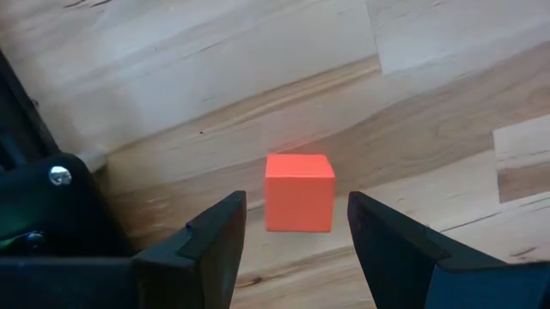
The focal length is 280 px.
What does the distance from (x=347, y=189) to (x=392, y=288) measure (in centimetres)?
8.1

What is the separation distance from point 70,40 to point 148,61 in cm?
3.7

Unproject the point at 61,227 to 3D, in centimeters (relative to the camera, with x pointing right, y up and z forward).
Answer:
(-10.0, -3.3, 12.8)

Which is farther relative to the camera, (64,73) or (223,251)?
(64,73)

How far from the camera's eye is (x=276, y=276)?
173mm

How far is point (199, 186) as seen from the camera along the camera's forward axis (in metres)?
0.15

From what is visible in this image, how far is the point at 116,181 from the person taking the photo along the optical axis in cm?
15.4

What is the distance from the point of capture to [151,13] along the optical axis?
5.03 inches

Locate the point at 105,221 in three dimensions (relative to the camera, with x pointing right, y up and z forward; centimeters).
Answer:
(-8.4, -3.1, 13.6)

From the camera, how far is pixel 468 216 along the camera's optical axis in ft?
0.52

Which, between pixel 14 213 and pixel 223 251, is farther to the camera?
pixel 14 213

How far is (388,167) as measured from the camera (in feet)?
0.49

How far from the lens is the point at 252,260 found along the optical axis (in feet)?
0.56

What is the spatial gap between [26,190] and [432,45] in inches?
7.67

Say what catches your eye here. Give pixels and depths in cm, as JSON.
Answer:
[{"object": "red cube", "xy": [299, 191], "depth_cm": 11.8}]

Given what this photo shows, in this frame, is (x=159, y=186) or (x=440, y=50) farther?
(x=159, y=186)

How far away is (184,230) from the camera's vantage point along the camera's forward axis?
73mm

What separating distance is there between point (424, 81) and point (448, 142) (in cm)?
3.5
